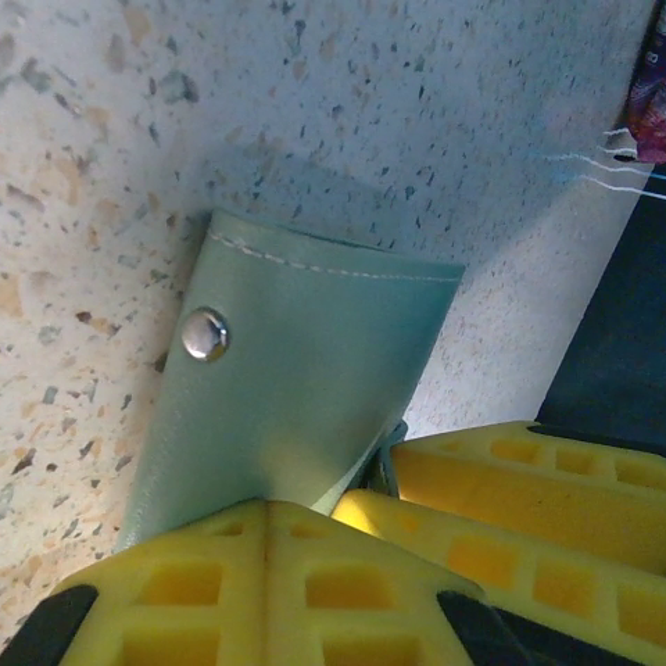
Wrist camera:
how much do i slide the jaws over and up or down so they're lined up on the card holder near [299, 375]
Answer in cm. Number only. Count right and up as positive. (0.5, 3.0)
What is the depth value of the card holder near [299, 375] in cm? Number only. 8.1
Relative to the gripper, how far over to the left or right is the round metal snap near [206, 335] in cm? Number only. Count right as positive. -0.7
